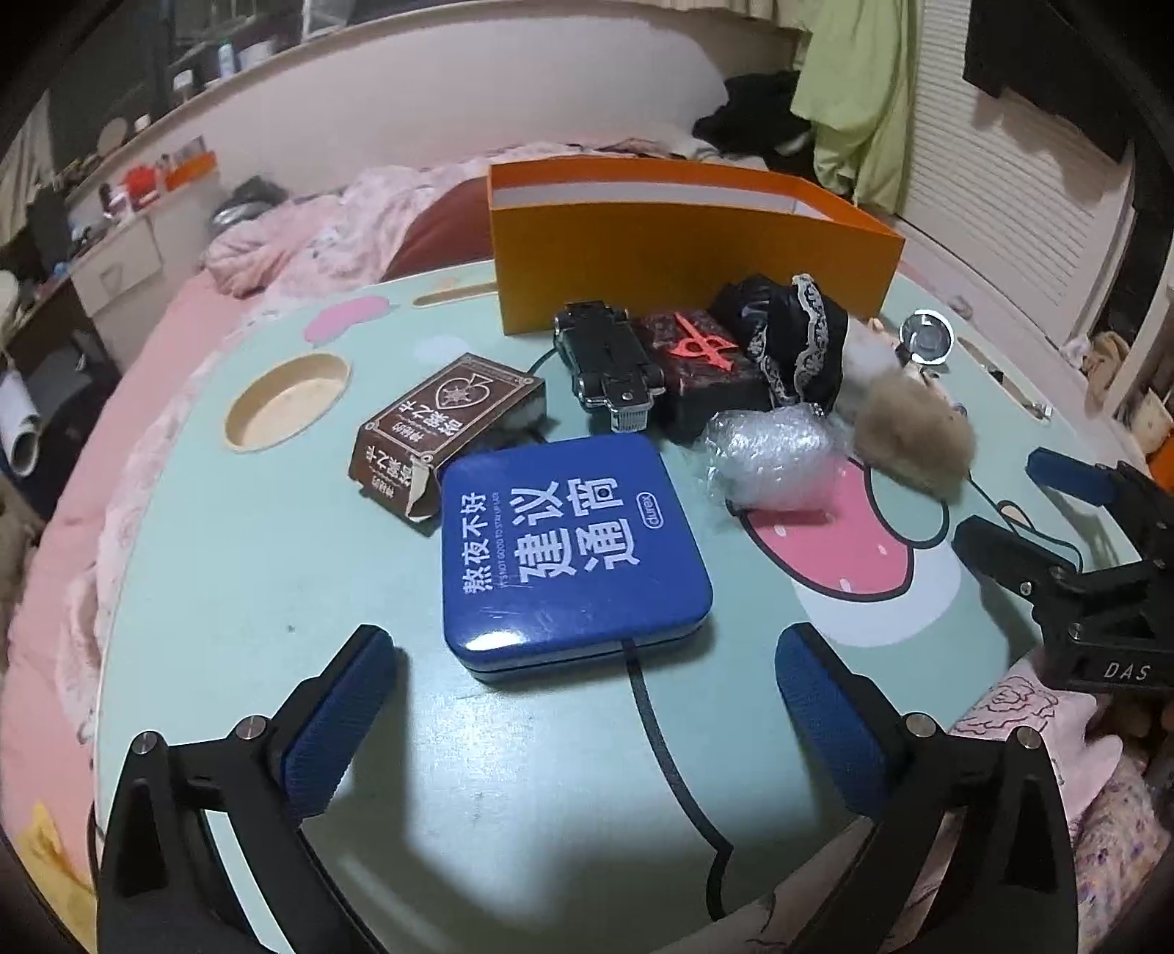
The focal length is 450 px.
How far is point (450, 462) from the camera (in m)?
0.130
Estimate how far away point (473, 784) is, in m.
0.091
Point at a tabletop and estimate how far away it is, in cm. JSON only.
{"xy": [221, 588], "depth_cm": 12.1}
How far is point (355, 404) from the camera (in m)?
0.178
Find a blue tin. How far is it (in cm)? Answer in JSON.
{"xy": [573, 544], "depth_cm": 11.0}
